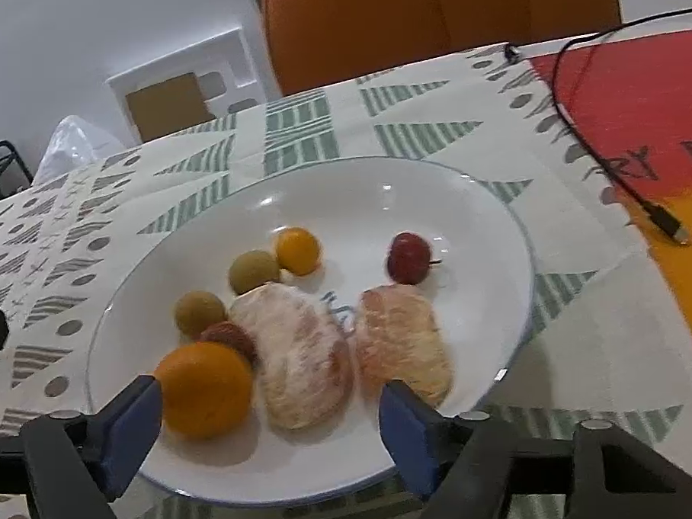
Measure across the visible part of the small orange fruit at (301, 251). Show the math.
Real size ~ 2.5 cm
Endpoints: (273, 251), (321, 251)
Size in the image = 321 - 273 = 48 px
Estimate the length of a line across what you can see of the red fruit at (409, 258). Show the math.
Real size ~ 2.2 cm
Endpoints: (387, 254), (433, 264)
Size in the image = sqrt((433 - 387)**2 + (264 - 254)**2) = 47 px
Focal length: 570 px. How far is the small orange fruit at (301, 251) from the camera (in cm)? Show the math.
Depth = focal length * real size / size in the image = 570 * 2.5 / 48 = 29.7 cm
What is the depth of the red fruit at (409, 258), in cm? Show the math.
Depth = focal length * real size / size in the image = 570 * 2.2 / 47 = 26.7 cm
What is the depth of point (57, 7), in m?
1.60
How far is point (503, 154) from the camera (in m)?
0.33
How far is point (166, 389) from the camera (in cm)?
23.1
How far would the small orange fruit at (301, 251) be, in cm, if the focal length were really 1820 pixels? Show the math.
Depth = focal length * real size / size in the image = 1820 * 2.5 / 48 = 94.8 cm
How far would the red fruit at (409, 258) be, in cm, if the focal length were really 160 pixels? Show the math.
Depth = focal length * real size / size in the image = 160 * 2.2 / 47 = 7.5 cm
